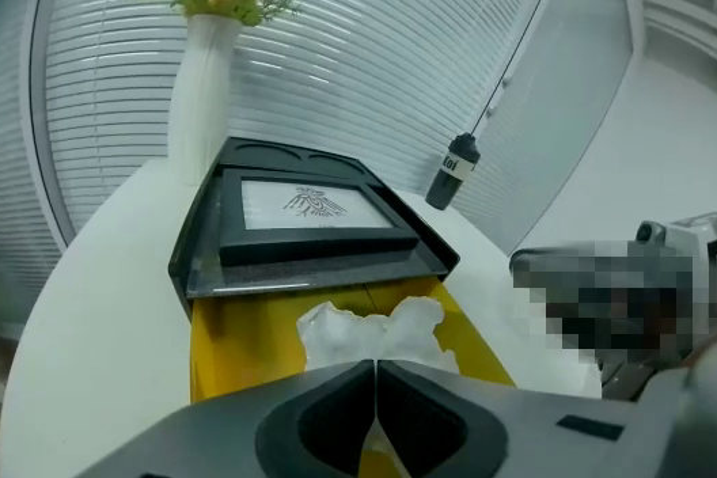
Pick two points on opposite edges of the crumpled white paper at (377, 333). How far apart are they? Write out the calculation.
Real span ≈ 8.7 cm
Edge pixels: (297, 332), (433, 334)
Span in the image = √((433 - 297)² + (334 - 332)²) = 136 px
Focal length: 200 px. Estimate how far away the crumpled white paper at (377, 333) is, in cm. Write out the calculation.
Depth = focal length · real span / span in the image = 200 · 8.7 / 136 = 12.8 cm
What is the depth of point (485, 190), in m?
0.754
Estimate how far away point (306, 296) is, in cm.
17.3
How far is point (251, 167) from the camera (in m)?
0.173
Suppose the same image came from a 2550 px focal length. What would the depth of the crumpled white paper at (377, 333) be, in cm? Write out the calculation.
Depth = focal length · real span / span in the image = 2550 · 8.7 / 136 = 163.1 cm
